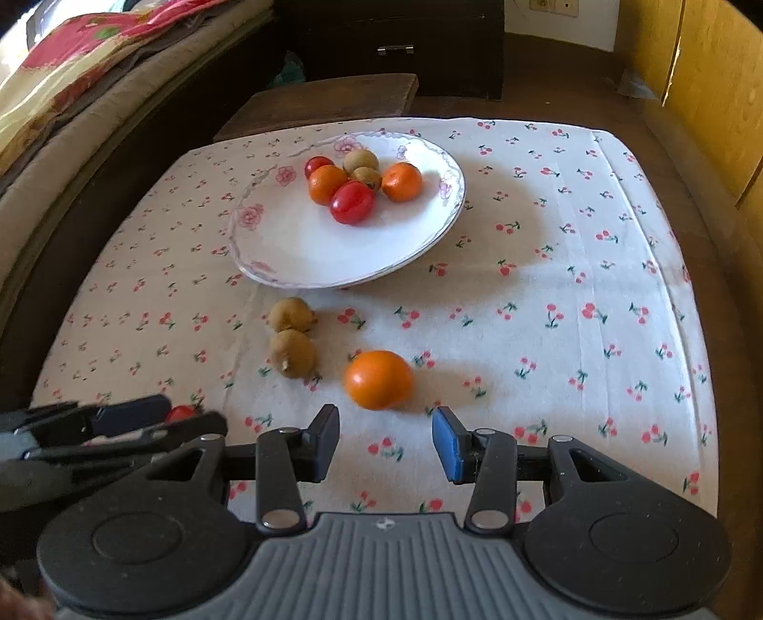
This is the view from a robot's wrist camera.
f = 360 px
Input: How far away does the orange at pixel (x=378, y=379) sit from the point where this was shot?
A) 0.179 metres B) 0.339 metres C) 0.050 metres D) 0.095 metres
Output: A
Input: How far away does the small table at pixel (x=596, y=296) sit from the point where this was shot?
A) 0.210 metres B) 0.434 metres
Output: A
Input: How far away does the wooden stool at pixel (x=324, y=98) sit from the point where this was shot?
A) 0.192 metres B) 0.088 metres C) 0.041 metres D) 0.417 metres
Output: D
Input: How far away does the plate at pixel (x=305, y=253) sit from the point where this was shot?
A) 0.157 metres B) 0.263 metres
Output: B
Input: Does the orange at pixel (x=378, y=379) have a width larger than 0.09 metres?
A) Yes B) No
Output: B
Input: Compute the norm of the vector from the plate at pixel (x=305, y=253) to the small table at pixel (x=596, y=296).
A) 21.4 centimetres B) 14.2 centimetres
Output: A
